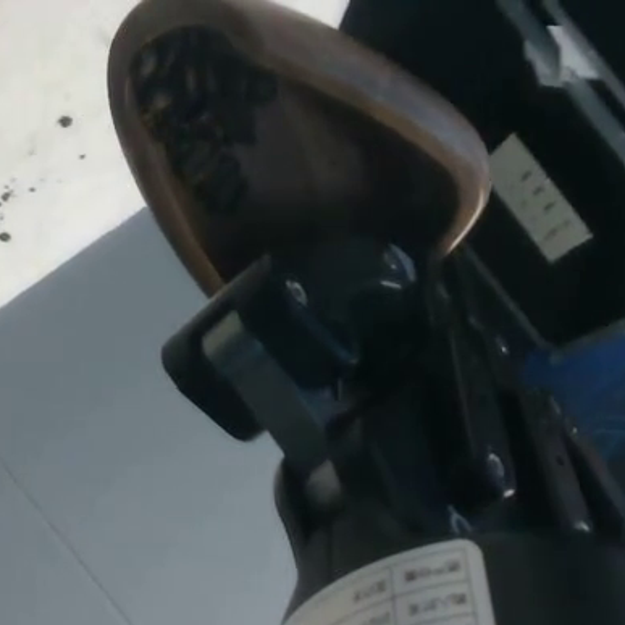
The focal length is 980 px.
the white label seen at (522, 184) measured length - 0.32 metres.
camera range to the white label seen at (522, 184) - 2.41 metres.
